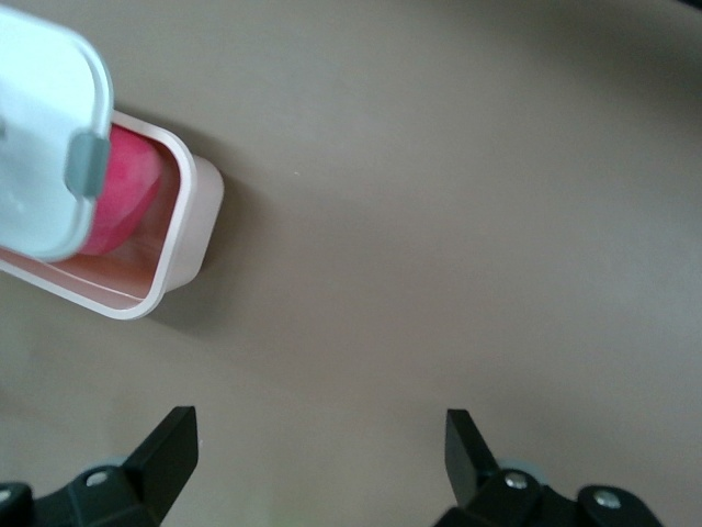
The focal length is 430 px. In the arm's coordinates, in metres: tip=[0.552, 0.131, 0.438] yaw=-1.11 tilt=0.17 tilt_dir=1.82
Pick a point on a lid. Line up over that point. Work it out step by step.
Lid: pixel (55, 79)
Where the gripper would land: (395, 282)
Offset right in the image ~ -0.309 m
Offset up in the image ~ 0.220 m
Image right, in the arm's axes = (cos(yaw), sin(yaw)) = (cos(-1.11), sin(-1.11)) = (0.445, -0.896)
Image up, in the arm's axes = (-sin(yaw), cos(yaw)) = (0.896, 0.445)
Move = offset right * image right + offset up * image up = -0.309 * (0.445, -0.896) + 0.220 * (0.896, 0.445) = (0.060, 0.375) m
Target = tip + move = (0.552, 0.131) + (0.060, 0.375) = (0.612, 0.506) m
Distance to move = sqrt(0.060**2 + 0.375**2) = 0.380 m
Lined up before the move (within 0.02 m)? 0.380 >= 0.02, so no
